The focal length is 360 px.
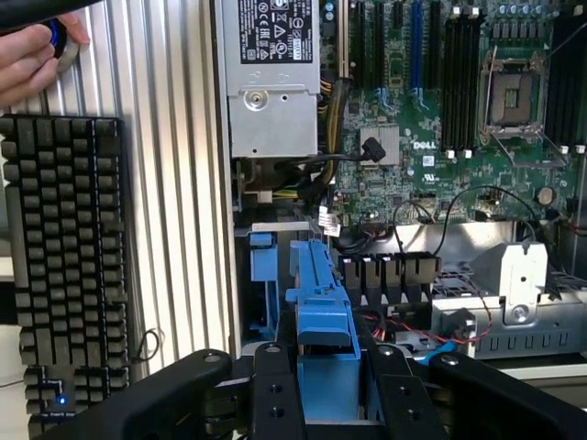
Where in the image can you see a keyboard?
(65, 257)

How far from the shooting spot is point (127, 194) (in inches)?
16.56

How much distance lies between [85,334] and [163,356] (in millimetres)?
99

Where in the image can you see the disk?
[324, 308]

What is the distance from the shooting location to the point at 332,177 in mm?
346

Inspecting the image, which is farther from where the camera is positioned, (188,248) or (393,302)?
(188,248)

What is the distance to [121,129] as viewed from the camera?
404 mm

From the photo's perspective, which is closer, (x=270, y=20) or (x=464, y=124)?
(x=270, y=20)

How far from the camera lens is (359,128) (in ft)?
1.323

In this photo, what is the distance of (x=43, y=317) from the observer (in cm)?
41.6

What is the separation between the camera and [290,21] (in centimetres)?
24.8

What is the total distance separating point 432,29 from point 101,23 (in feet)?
1.197

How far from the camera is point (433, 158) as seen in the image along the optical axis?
421 mm

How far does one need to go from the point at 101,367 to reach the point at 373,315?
1.083ft

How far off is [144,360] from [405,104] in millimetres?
445

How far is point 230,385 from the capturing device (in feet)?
0.323

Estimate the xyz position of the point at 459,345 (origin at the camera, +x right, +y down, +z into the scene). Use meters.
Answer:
(0.151, 0.110, 0.324)

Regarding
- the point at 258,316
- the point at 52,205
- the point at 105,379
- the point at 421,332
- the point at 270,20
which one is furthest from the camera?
the point at 105,379

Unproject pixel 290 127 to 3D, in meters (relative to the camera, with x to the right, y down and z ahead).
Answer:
(-0.002, -0.070, 0.262)
